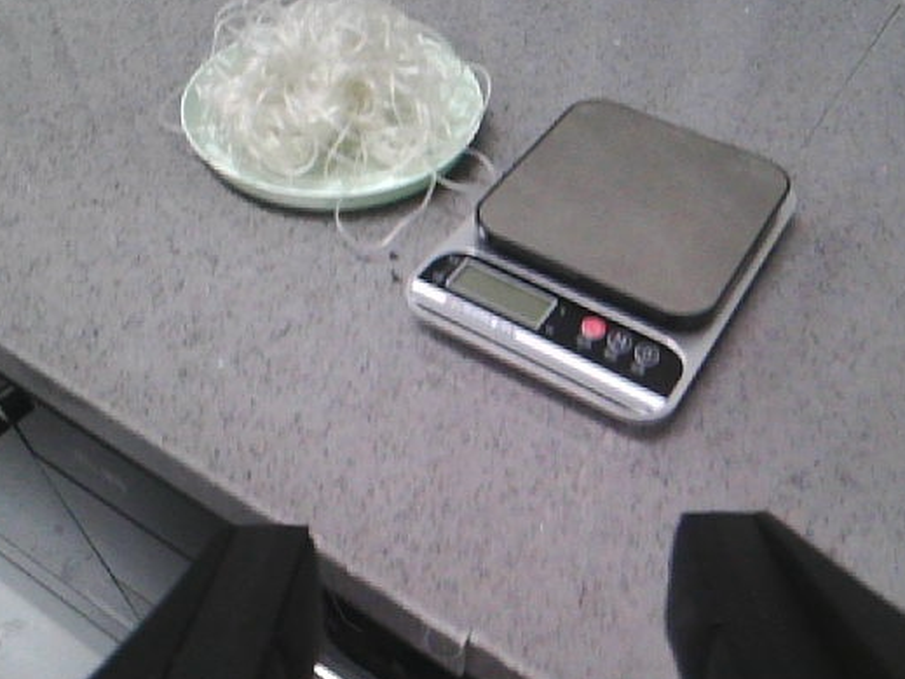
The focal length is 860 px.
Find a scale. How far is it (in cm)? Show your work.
Position in the image: (602, 269)
Opposite edges: (498, 182), (727, 319)
Span in the image = sqrt((727 - 498)^2 + (319 - 182)^2) = 267 px
Physical span: about 14.1 cm
Distance from the camera = focal length * physical span / span in the image = 860 * 14.1 / 267 = 45.4 cm
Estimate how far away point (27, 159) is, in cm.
51.5
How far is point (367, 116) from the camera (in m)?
0.490
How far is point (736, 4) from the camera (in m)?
0.675
